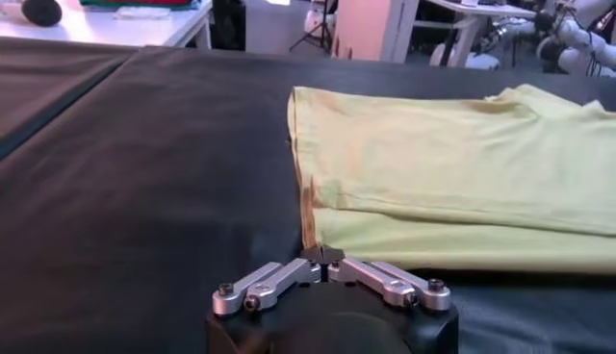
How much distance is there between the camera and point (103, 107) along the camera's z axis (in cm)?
40.4

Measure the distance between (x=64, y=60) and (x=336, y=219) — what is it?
1.794 feet

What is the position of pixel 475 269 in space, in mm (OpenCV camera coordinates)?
(131, 72, 245)

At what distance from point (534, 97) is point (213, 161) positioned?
54.7cm

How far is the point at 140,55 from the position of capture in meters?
0.559

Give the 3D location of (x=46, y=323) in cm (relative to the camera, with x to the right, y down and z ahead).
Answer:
(-15.6, 8.7, 18.7)

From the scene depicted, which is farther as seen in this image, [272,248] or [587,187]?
[587,187]

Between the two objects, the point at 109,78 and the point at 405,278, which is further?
the point at 109,78

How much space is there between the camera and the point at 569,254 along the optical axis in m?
0.257

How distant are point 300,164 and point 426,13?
3947 mm

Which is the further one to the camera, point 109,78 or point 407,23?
point 407,23

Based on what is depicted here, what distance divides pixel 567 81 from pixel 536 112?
0.868 feet

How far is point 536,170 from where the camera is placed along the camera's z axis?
36.7 cm

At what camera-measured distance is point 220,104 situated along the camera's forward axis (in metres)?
0.442

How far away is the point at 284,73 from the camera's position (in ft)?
1.800

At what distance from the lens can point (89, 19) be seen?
0.722 m

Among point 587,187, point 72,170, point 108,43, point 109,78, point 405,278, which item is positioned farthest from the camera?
point 108,43

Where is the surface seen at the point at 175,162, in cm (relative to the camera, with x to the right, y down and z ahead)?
(-13.9, -1.6, 32.9)

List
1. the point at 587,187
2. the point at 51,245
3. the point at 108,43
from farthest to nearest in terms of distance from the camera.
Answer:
the point at 108,43
the point at 587,187
the point at 51,245

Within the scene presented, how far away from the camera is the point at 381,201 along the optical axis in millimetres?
295

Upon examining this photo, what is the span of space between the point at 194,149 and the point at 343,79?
0.309m

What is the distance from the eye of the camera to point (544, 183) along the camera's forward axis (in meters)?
0.349

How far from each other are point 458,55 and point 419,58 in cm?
205.7
